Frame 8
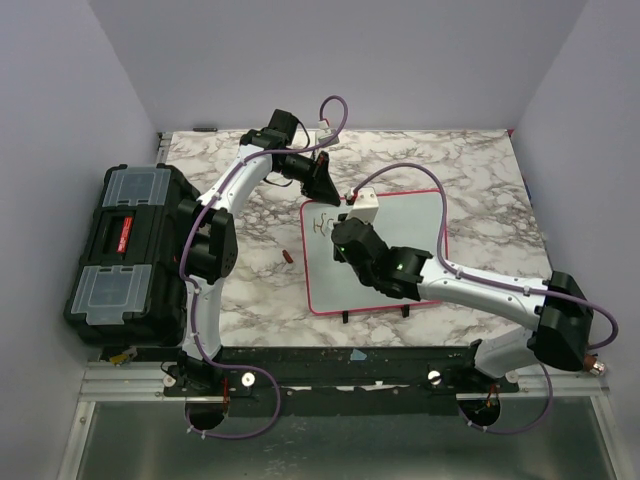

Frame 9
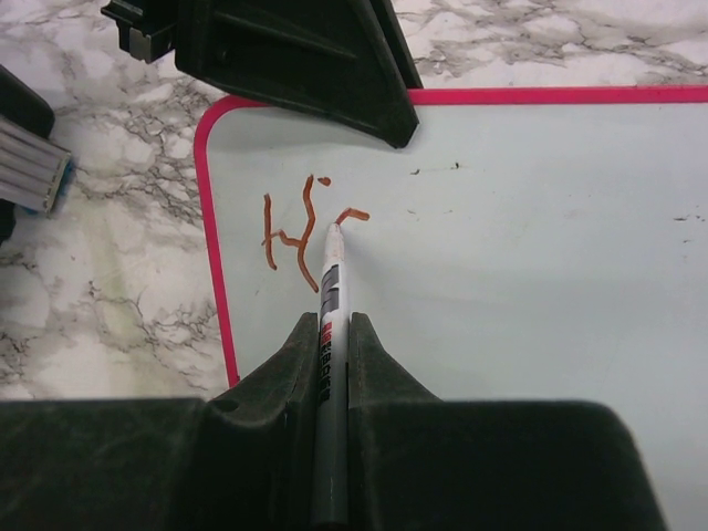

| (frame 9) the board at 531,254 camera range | 7.1 inches |
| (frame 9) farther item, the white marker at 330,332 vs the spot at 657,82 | the spot at 657,82 |
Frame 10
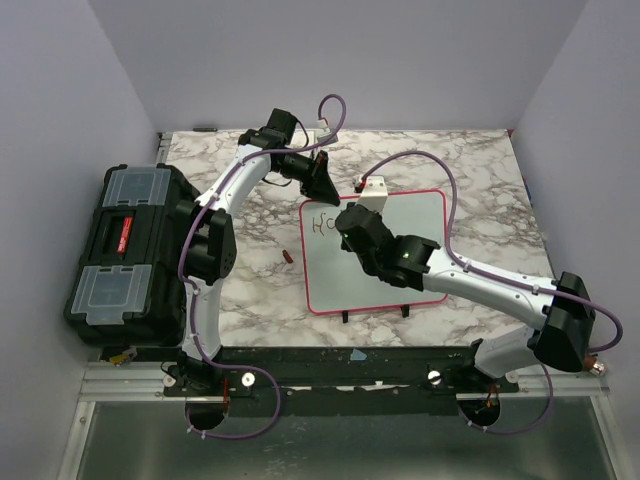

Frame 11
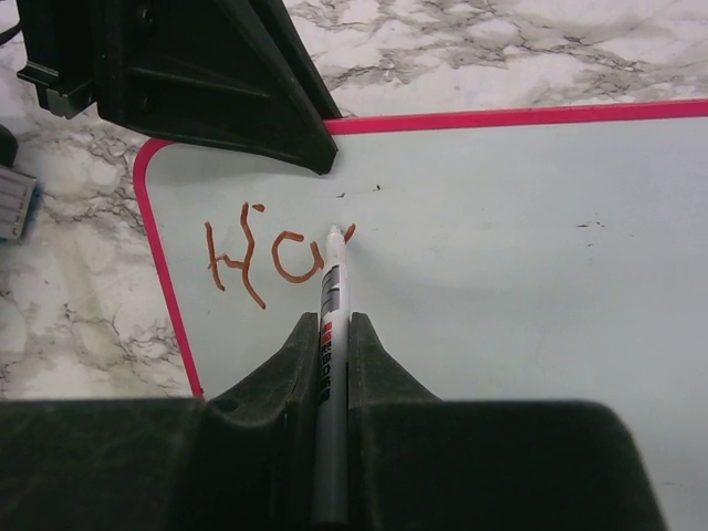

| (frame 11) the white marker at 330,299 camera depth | 5.9 inches |
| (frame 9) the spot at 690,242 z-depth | 6.5 inches |
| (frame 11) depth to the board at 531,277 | 7.5 inches |
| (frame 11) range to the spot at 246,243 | 8.0 inches |
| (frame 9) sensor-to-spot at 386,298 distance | 7.7 inches |
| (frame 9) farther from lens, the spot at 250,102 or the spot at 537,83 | the spot at 537,83 |
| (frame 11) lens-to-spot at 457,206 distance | 7.2 inches |
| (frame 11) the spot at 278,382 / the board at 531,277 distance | 5.5 inches |
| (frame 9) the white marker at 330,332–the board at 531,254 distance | 3.9 inches |
